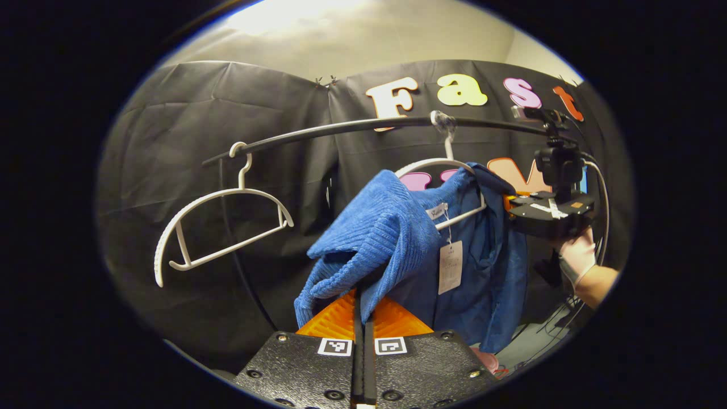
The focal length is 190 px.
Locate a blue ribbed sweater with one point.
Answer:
(387, 232)

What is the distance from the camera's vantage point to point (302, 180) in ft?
2.45

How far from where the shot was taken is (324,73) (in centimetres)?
90.6

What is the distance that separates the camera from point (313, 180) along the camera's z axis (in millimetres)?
790

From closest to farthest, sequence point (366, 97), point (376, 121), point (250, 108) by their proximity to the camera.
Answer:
point (376, 121)
point (250, 108)
point (366, 97)

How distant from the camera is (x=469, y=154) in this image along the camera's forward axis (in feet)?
1.91

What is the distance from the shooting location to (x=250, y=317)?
42.7 centimetres

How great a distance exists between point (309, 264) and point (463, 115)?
960 mm

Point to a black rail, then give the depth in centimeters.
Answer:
[341, 128], 22.4 centimeters

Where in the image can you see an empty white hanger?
(221, 227)

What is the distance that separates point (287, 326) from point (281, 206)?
0.57m

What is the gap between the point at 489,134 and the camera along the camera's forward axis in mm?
523

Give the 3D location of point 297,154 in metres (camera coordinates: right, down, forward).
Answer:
(-0.289, -0.270, 0.736)

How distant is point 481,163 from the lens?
559 millimetres

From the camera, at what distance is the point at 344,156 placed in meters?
0.91

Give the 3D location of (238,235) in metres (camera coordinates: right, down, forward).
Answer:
(-0.387, 0.097, 0.461)

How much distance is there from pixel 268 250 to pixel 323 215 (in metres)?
0.34

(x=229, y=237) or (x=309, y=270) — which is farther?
(x=309, y=270)

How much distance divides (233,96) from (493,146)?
3.325ft

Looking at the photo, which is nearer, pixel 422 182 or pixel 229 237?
pixel 229 237
